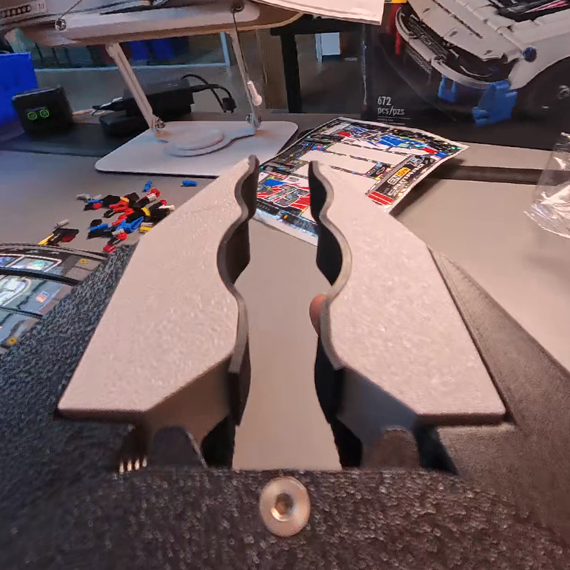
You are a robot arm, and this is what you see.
**Question:** i need the depth for the grey table at (497, 274)
Tell me briefly.
**Answer:** Around 11.4 in.

**Question:** please estimate depth for the surface at (546, 264)
Tell me briefly.
**Answer:** Depth: 11.4 in.

**Question:** Quick one: depth of the white book stand at (196, 140)? Tell me briefly.
**Answer:** It's about 20.2 in away.

**Question:** How far does the camera sit from the surface at (304, 184)? Tell me briefly.
**Answer:** I'd estimate 15.2 in.

**Question:** The surface at (126, 130) or the sticker sheet at (363, 162): which one is nearer the camera? Tell me briefly.
**Answer:** The sticker sheet at (363, 162) is in front.

**Question:** From where this photo was taken, how far away is the surface at (525, 67)? Tell me briefly.
**Answer:** The surface at (525, 67) sits about 14.5 in away.

